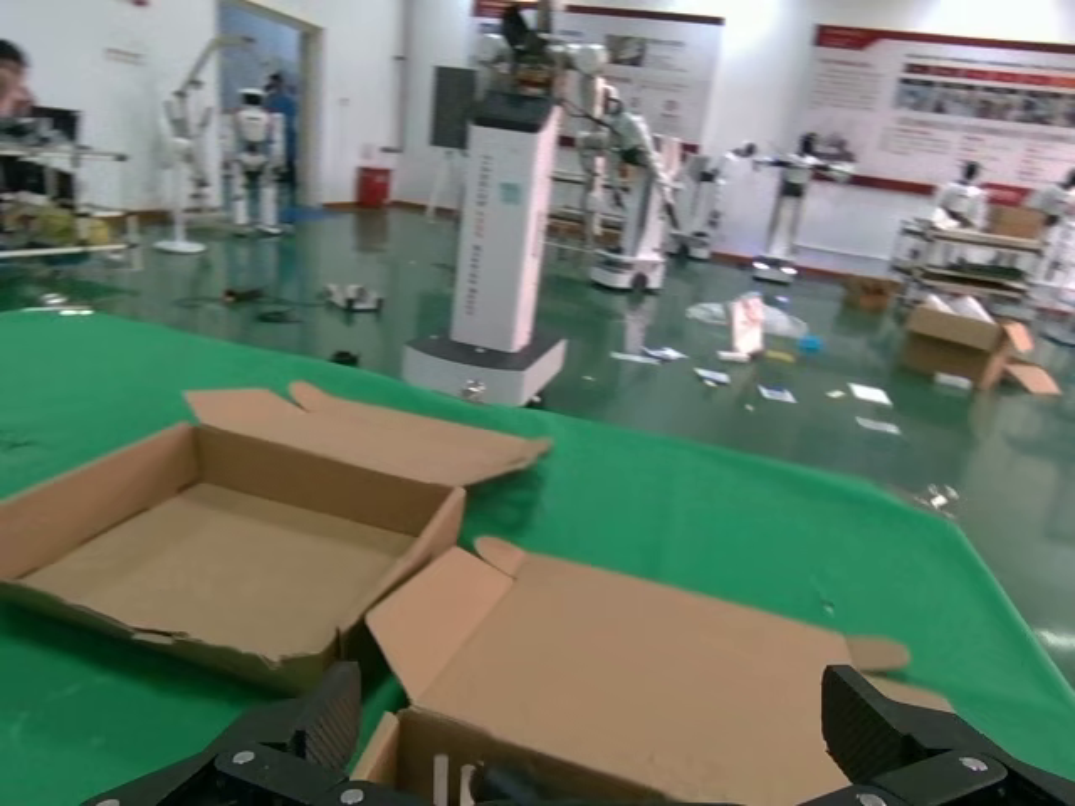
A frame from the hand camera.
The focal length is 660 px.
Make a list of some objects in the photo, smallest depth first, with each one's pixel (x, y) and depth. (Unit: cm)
open cardboard box: [592, 682], 36.0 cm
open cardboard box: [252, 539], 49.7 cm
white mobile robot: [492, 351], 271.0 cm
white paper sheet: [862, 392], 384.6 cm
open cardboard box: [983, 353], 418.7 cm
clear plastic bag: [778, 323], 499.5 cm
white humanoid robot: [624, 138], 521.9 cm
white humanoid robot: [187, 116], 530.3 cm
white humanoid robot: [961, 202], 545.2 cm
white humanoid robot: [254, 138], 575.2 cm
wall poster: [907, 108], 584.2 cm
white humanoid robot: [803, 165], 607.9 cm
wall poster: [664, 66], 625.9 cm
white humanoid robot: [702, 180], 631.7 cm
red bin: [372, 183], 720.8 cm

